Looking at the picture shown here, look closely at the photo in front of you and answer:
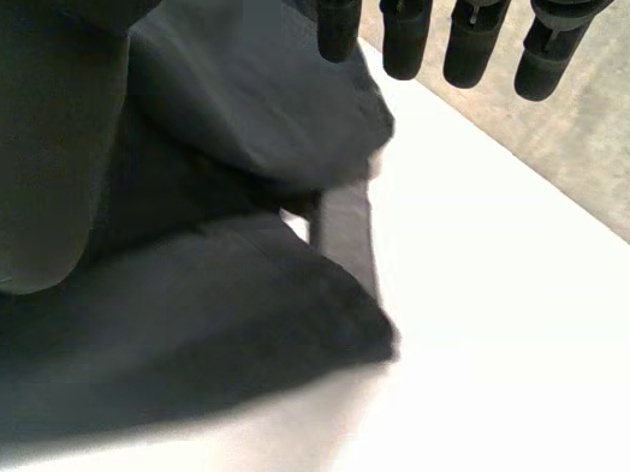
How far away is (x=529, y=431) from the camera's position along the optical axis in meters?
0.275

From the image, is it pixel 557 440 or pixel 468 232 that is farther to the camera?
pixel 468 232

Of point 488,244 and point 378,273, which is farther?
point 488,244

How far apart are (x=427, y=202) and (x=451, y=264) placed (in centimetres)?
8.6

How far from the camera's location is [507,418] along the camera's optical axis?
27.7cm

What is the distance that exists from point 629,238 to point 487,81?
282 millimetres

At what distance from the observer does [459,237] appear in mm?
413

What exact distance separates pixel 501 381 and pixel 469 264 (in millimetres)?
111

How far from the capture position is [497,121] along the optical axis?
677mm

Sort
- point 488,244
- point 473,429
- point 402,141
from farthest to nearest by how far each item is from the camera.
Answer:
point 402,141 → point 488,244 → point 473,429

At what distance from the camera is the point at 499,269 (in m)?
0.399

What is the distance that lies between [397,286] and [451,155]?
28.3cm

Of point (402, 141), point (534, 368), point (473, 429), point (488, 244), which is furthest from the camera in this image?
point (402, 141)

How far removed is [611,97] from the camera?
572mm

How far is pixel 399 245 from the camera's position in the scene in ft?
1.204

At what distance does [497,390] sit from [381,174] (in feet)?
0.734

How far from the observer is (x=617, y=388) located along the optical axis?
0.339 metres

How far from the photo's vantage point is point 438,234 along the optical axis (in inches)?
15.85

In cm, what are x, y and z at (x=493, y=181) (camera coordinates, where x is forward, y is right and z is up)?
(55.0, 20.8, 6.3)

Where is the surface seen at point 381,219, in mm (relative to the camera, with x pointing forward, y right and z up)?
(387, 54, 14)

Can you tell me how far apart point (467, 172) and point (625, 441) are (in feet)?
1.039

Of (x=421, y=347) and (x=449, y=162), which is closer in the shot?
(x=421, y=347)

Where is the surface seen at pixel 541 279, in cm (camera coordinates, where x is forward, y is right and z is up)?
(41.6, 20.0, -3.8)
